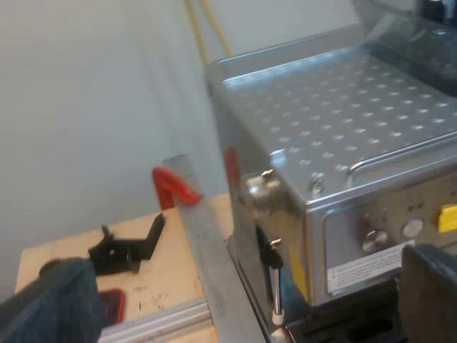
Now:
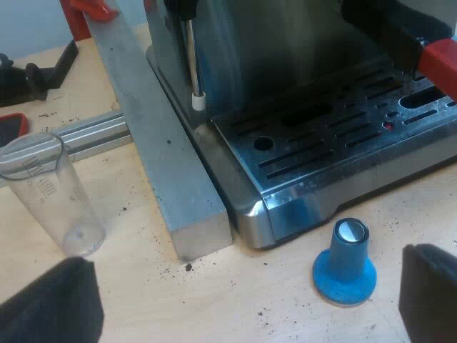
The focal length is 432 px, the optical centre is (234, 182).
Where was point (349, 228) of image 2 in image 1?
out of view
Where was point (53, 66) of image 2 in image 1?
[145, 237]
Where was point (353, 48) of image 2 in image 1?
hidden
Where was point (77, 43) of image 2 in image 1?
[164, 212]
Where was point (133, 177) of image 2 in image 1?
out of view
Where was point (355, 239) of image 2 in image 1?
out of view
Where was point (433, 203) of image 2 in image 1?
out of view
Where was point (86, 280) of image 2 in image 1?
on the gripper
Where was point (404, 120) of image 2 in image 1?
out of view
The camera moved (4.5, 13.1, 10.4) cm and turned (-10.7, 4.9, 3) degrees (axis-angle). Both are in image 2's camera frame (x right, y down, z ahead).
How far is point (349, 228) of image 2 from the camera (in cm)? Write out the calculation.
In image 1: out of view, so can't triangulate
Depth: about 31.3 cm
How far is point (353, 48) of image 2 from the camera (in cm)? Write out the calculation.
In image 1: hidden, so can't triangulate
Depth: about 45.0 cm
